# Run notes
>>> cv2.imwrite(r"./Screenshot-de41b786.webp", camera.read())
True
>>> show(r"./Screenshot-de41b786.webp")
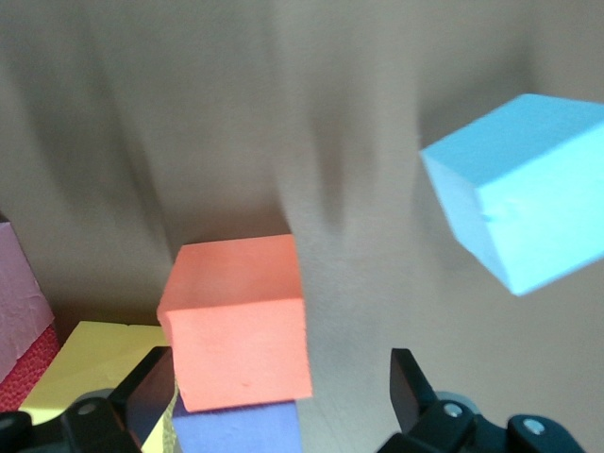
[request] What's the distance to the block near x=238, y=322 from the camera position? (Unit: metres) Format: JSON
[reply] {"answer_m": 0.147}
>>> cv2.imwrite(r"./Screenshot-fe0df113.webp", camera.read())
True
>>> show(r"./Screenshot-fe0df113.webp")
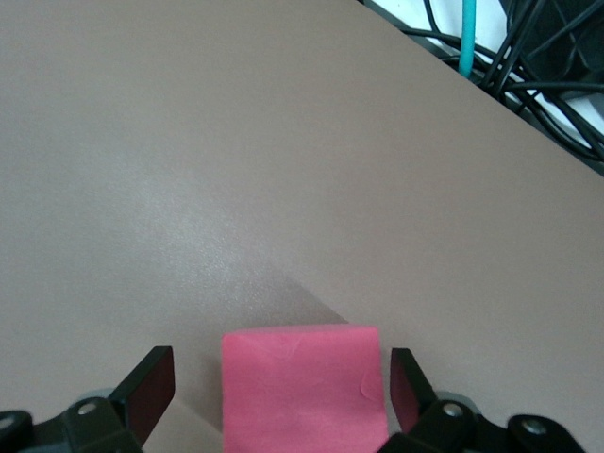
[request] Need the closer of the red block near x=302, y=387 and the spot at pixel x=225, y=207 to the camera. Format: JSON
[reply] {"answer": "red block near x=302, y=387"}
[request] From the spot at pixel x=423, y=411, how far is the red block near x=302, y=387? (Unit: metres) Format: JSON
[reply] {"answer_m": 0.044}
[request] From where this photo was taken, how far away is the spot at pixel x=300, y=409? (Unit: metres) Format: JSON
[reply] {"answer_m": 0.132}
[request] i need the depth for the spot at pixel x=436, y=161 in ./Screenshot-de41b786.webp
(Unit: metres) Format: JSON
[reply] {"answer_m": 0.173}
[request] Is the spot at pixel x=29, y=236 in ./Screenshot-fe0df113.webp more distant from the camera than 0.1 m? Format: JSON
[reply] {"answer": true}
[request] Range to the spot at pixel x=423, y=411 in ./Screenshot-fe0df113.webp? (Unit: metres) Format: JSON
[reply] {"answer_m": 0.111}
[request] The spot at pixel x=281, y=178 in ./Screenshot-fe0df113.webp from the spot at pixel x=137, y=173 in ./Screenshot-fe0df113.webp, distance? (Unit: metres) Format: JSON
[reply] {"answer_m": 0.084}
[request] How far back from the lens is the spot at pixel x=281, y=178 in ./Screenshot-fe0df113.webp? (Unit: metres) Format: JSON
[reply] {"answer_m": 0.216}
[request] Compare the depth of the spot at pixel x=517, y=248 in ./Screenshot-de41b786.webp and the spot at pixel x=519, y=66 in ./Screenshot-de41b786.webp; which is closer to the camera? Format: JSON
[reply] {"answer": "spot at pixel x=517, y=248 in ./Screenshot-de41b786.webp"}
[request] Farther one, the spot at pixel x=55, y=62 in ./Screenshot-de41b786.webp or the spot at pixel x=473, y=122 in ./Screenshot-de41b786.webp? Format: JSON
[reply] {"answer": "spot at pixel x=473, y=122 in ./Screenshot-de41b786.webp"}
